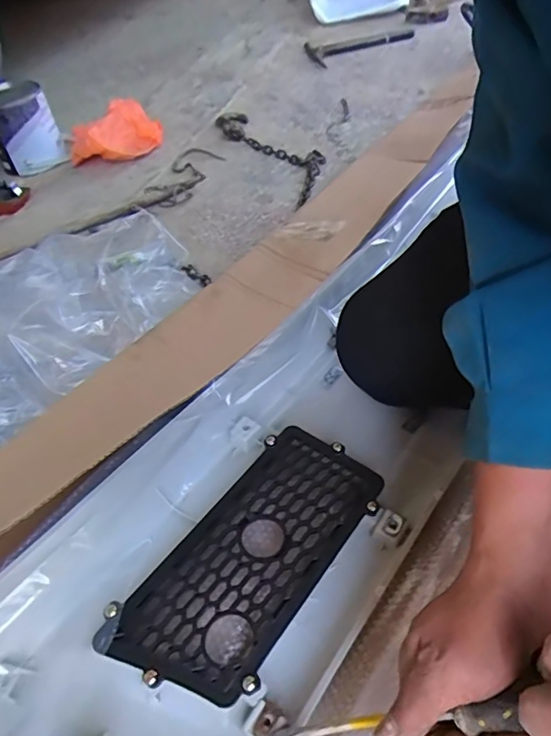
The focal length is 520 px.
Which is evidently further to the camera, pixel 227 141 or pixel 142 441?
pixel 227 141

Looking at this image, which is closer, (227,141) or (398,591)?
(398,591)

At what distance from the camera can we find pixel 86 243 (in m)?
0.83

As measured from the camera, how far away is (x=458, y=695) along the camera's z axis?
11.80 inches

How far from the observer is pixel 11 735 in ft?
1.30

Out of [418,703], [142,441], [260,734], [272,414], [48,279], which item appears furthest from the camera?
[48,279]

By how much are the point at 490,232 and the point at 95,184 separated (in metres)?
0.98

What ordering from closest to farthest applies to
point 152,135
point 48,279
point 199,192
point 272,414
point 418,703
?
point 418,703 < point 272,414 < point 48,279 < point 199,192 < point 152,135

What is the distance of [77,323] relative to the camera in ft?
2.43

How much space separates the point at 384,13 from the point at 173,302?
1.31m

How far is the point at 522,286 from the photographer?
0.33 m

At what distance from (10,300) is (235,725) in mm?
631

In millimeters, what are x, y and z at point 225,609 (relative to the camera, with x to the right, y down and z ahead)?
(-42, 202, 439)

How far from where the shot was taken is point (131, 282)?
0.81 meters

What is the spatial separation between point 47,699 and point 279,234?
22.30 inches

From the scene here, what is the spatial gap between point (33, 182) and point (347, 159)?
2.298 ft

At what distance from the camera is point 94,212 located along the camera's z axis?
0.98 m

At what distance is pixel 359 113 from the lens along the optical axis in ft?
3.98

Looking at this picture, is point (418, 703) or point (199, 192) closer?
point (418, 703)

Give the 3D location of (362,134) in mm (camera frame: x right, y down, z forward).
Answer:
(190, -510, 1147)

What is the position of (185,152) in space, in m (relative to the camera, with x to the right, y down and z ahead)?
(-0.196, -0.470, 1.142)

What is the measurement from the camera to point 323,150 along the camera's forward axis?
1.12m

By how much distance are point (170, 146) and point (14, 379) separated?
0.68 metres
